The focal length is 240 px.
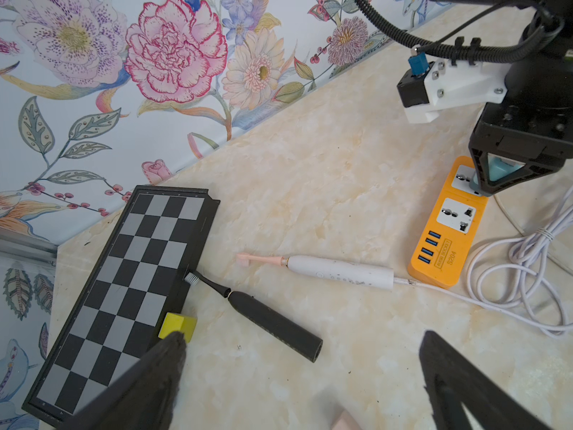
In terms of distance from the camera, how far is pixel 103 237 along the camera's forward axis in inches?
19.06

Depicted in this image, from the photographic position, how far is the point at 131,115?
412 millimetres

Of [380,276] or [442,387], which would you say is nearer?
[442,387]

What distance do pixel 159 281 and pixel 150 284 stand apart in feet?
0.044

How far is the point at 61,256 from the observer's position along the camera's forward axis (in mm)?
502

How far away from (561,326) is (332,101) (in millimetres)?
421

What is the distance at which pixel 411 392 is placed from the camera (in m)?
0.244

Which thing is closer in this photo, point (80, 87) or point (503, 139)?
point (503, 139)

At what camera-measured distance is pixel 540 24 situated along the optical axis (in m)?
0.133

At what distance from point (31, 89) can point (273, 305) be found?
421 mm

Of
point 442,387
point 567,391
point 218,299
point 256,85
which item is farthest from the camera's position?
point 256,85

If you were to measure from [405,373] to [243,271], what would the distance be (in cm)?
23.3

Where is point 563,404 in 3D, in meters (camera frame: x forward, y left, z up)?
(0.205, -0.253, -0.162)

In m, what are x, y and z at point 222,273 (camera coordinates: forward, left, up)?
(0.372, 0.094, -0.081)

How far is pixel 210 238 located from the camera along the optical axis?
406mm

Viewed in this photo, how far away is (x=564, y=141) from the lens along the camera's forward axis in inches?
6.10

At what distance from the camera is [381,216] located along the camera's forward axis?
328mm

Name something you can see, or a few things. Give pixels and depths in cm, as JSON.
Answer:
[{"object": "orange power strip", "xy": [447, 226], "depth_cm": 26.7}, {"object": "black toothbrush", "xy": [271, 323], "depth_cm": 29.6}, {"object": "teal charger adapter", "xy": [499, 171], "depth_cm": 20.9}, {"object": "yellow block", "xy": [177, 323], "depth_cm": 32.7}, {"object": "folded chessboard", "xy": [130, 283], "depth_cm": 36.9}, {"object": "white electric toothbrush", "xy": [338, 273], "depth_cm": 29.9}]
